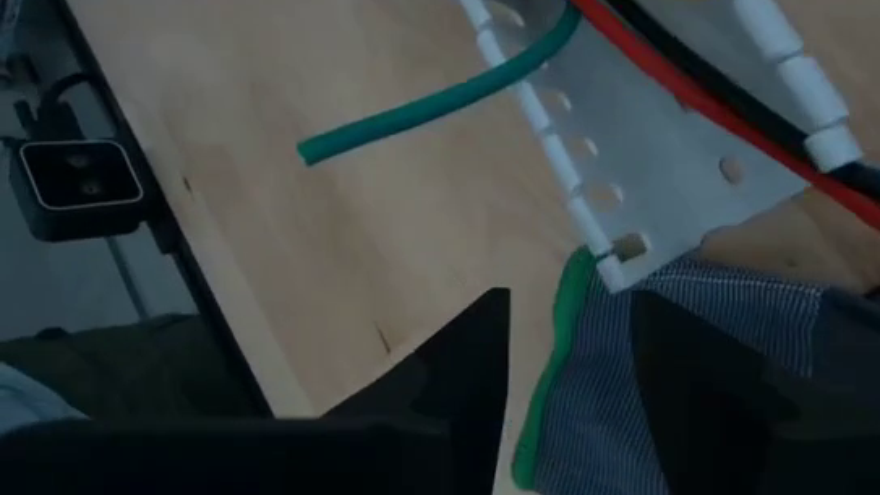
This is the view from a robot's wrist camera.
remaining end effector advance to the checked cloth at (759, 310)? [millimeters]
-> 11 millimeters
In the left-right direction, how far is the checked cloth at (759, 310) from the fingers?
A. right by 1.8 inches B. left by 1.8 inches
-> A
